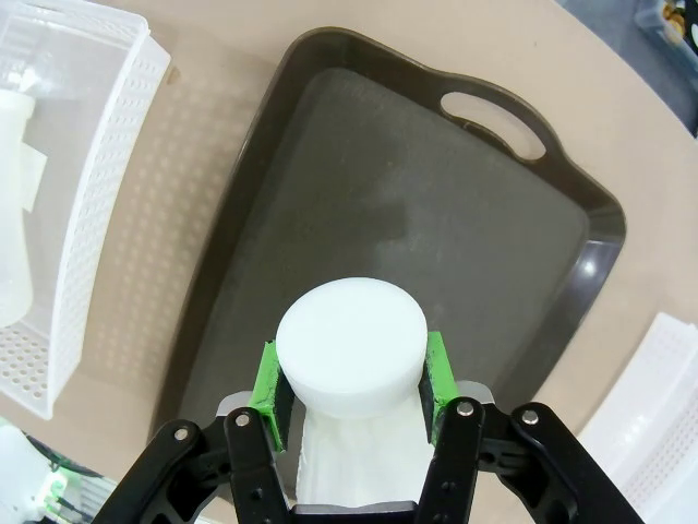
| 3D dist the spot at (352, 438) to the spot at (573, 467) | 0.073 metres |
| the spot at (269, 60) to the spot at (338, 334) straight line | 0.201 metres |
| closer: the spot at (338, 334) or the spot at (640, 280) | the spot at (338, 334) |
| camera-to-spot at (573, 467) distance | 0.075 metres |
